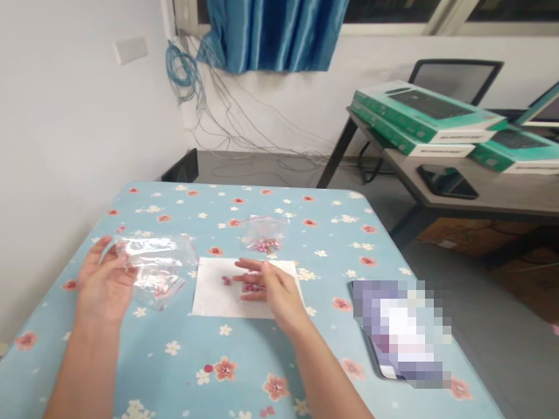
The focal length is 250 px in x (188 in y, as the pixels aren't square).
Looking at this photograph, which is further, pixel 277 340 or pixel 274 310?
pixel 277 340

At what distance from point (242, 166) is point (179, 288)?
178.7 centimetres

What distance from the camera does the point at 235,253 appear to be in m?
0.466

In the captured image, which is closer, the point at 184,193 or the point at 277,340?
the point at 277,340

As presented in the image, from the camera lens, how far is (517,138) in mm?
838

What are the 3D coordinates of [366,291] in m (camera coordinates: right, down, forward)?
(0.127, 0.171, 0.441)

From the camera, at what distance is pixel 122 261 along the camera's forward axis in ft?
0.866

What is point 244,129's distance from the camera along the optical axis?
2064 millimetres

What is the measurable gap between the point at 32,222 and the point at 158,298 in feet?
1.485

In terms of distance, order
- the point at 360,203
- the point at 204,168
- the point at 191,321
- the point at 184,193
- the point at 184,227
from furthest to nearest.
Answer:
the point at 204,168 > the point at 360,203 > the point at 184,193 > the point at 184,227 > the point at 191,321

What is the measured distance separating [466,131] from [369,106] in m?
0.363

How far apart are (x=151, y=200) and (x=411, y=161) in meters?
0.676

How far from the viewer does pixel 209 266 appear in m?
0.426

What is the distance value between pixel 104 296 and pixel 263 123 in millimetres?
2088

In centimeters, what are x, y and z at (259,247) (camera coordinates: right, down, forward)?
(-4.3, 9.4, 47.8)

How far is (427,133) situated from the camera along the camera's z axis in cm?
77.8

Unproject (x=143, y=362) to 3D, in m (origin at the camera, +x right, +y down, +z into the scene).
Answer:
(-0.173, 0.262, 0.287)

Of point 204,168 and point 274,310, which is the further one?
point 204,168

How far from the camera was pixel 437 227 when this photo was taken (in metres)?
1.564

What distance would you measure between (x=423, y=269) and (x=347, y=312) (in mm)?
1202

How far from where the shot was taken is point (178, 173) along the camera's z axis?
50.19 inches

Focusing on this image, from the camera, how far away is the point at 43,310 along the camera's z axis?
0.982ft

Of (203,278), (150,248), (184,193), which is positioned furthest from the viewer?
(184,193)
